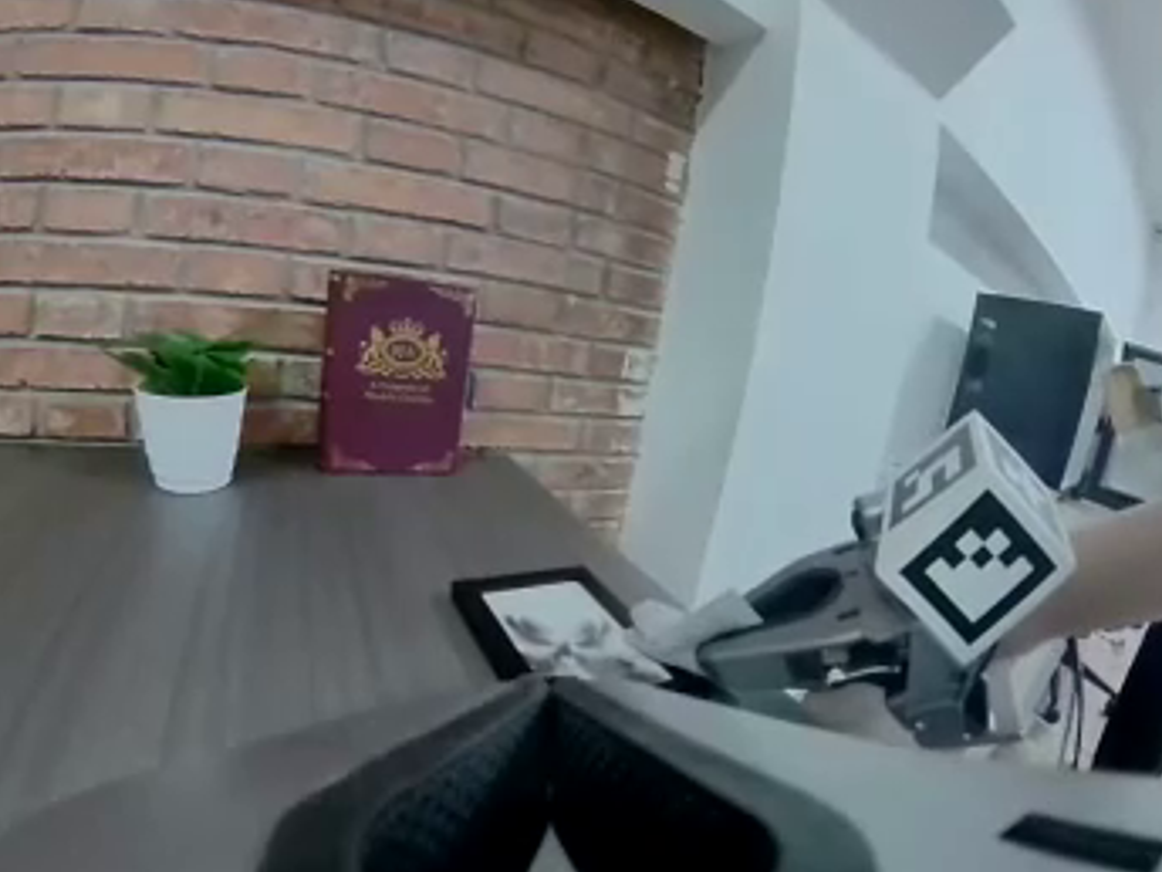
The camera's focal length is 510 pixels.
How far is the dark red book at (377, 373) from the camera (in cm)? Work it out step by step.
True span ≈ 16.2 cm
Endpoints: (321, 370), (466, 380)
Span in the image = √((466 − 321)² + (380 − 370)²) = 145 px
Distance = focal length × true span ÷ span in the image = 510 × 16.2 ÷ 145 = 57.0 cm
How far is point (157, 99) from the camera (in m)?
0.439
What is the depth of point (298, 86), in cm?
50.0
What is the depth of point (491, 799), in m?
0.079
